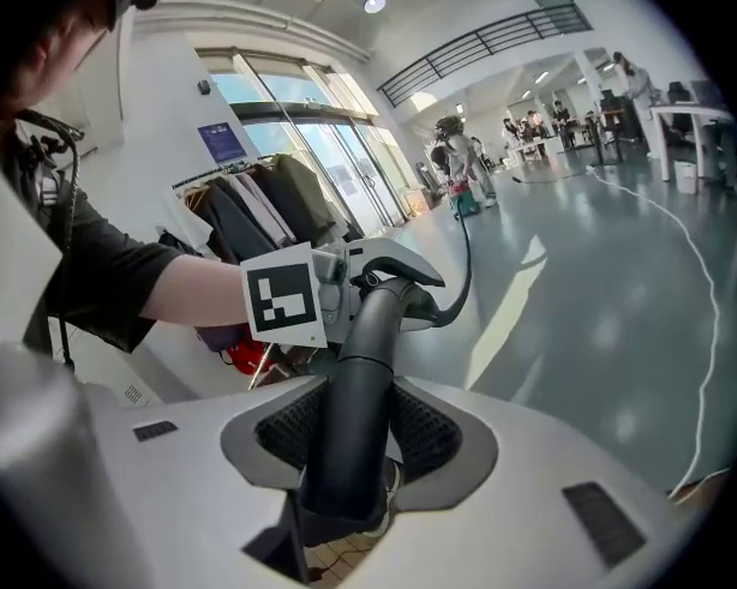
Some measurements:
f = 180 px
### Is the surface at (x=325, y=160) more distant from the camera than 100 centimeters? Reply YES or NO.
YES

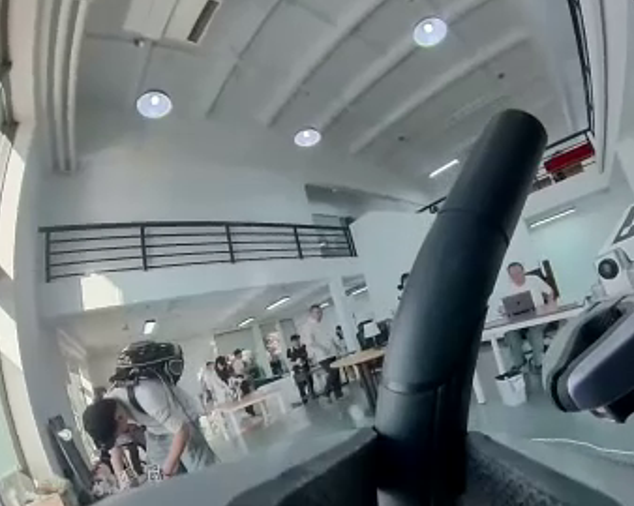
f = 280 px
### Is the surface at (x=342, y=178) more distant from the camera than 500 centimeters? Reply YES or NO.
YES

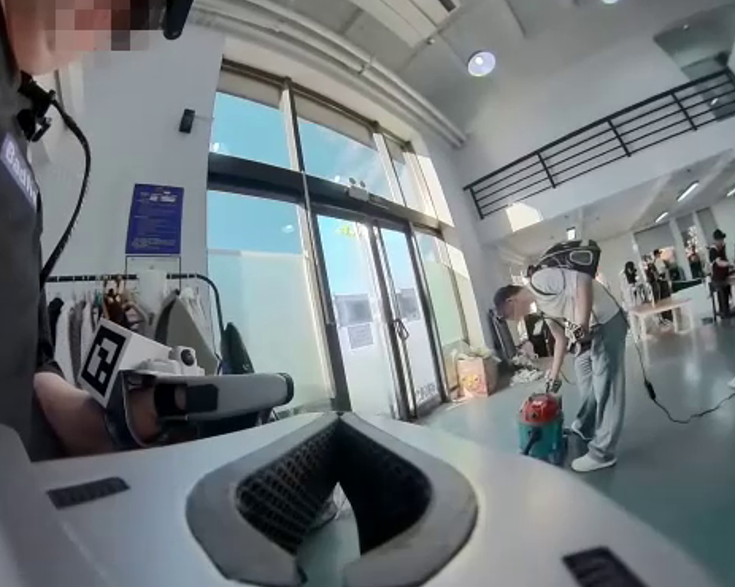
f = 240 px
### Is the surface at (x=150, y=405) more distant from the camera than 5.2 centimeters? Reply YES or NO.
YES

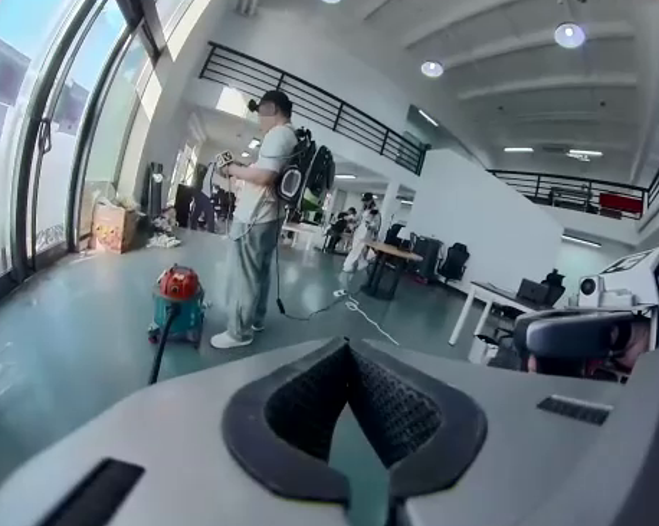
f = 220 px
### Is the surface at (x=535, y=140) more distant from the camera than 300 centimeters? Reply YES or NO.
YES

